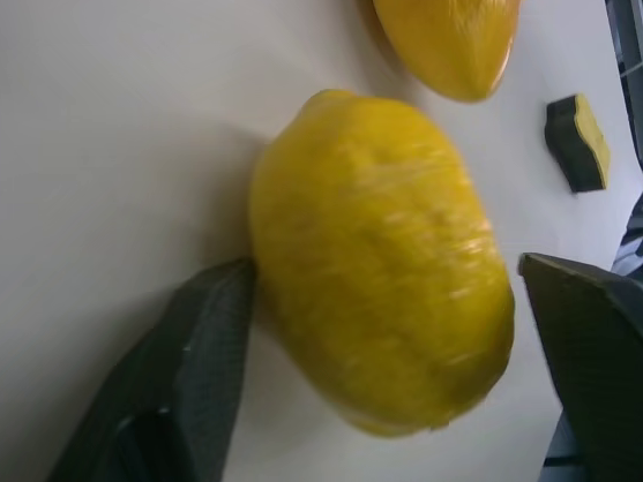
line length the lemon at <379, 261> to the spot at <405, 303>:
0.3 inches.
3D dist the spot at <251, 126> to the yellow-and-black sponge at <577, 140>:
10.0 inches.
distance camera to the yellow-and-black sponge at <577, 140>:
11.3 inches.
